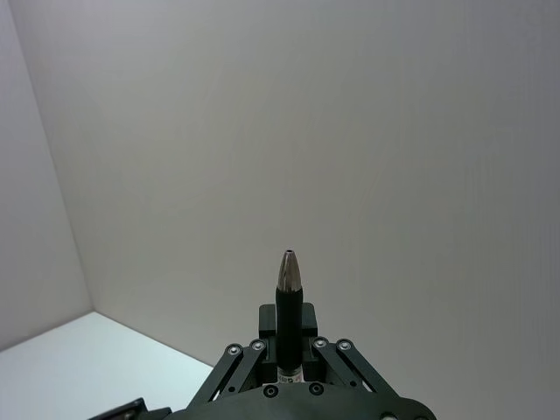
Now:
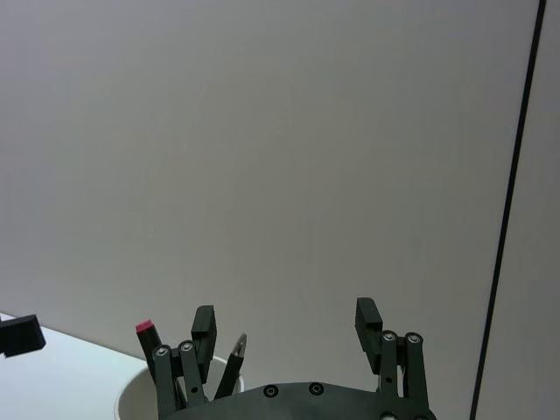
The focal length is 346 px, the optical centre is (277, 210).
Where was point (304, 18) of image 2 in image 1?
[432, 12]
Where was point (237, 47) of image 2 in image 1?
[351, 65]
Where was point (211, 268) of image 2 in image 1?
[345, 308]
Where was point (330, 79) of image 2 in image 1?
[476, 78]
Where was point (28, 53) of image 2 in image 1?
[156, 113]
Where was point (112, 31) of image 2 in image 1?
[222, 76]
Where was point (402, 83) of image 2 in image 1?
out of view
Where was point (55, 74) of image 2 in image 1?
[178, 127]
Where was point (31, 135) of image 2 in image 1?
[165, 184]
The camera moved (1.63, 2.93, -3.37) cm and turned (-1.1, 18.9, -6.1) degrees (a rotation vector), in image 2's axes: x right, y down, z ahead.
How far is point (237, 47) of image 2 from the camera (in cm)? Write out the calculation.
In image 1: (351, 65)
Lens distortion: small
Without the rotation = (351, 65) rotated by (1.1, -18.9, 6.1) degrees = (251, 63)
Disparity in y = 63 - 47 = 16 px
Pixels from centre = 63 - 210 = -147 px
Depth = (focal length * move down - pixels from centre * move ahead) / disparity = (346 * 2.93 - (-147) * (-3.37)) / 16 = (1013.78 - 495.39) / 16 = 518.39 / 16 = 32.4 cm
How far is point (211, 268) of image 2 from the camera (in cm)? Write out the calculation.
In image 1: (345, 308)
Lens distortion: small
Without the rotation = (345, 308) rotated by (1.1, -18.9, 6.1) degrees = (219, 301)
Disparity in y = 301 - 268 = 33 px
Pixels from centre = 301 - 210 = 91 px
Depth = (focal length * move down - pixels from centre * move ahead) / disparity = (346 * 2.93 - 91 * (-3.37)) / 33 = (1013.78 - (-306.67)) / 33 = 1320.45 / 33 = 40.0 cm
